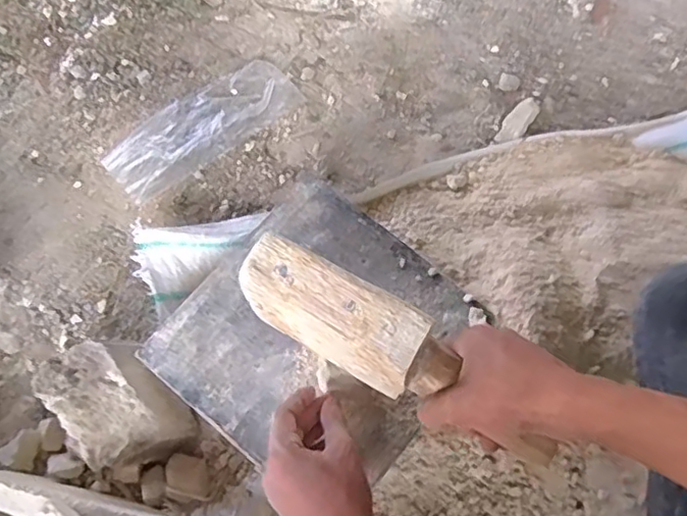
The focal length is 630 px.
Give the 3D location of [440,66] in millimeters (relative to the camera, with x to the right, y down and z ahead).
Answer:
(122, -240, 790)

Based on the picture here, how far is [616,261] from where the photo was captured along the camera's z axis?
607 mm

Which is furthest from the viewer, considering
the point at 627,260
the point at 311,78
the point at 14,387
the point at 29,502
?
the point at 311,78

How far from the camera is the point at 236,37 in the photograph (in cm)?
81.2

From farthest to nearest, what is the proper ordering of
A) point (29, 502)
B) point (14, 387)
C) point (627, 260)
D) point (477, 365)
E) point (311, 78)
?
point (311, 78) > point (14, 387) > point (627, 260) > point (29, 502) > point (477, 365)

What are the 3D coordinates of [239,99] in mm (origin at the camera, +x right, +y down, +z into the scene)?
(-128, -194, 771)

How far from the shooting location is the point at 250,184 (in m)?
0.734

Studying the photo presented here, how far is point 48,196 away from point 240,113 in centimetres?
24.6

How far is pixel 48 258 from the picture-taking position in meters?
0.719

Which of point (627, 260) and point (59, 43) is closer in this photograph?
point (627, 260)

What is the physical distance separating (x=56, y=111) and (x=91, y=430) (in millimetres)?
417

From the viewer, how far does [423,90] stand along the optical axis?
0.782m

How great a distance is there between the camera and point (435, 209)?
68.7cm

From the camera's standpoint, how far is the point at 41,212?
73.7 centimetres

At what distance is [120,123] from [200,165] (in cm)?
11.6

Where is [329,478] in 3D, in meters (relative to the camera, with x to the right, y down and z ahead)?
(-0.010, 0.162, 0.463)

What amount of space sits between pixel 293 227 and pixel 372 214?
0.115 metres

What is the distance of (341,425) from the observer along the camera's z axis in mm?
507

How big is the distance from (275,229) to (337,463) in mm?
238

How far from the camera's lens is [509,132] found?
0.736 m

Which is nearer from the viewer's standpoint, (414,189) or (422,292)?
(422,292)

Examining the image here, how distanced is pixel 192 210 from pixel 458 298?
1.063 ft
